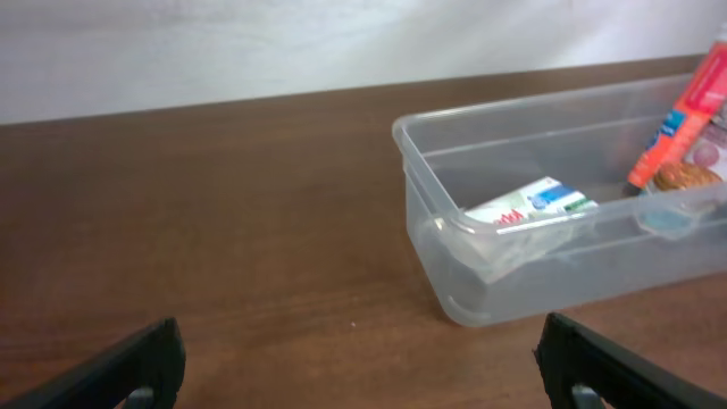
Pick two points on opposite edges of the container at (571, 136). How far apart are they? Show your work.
True size ≈ 15.3 cm
Edge pixels: (548, 94), (582, 303)
Size in the image = √((582 − 548)² + (303 − 94)²) = 212 px
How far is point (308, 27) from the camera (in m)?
0.52
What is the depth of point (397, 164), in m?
0.41
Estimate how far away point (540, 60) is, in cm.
59.9
